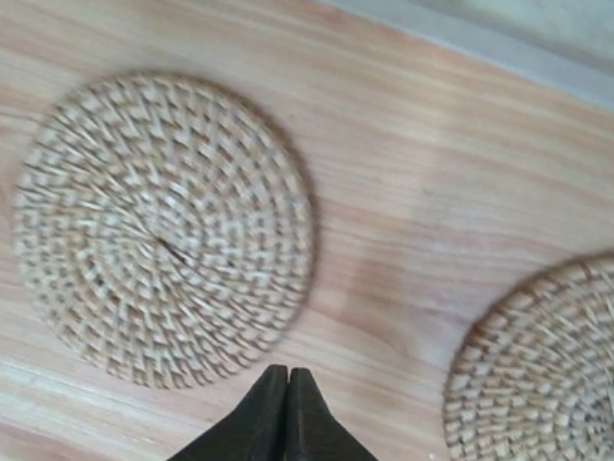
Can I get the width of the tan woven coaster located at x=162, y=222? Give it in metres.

0.10 m

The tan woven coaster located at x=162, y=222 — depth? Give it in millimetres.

179 mm

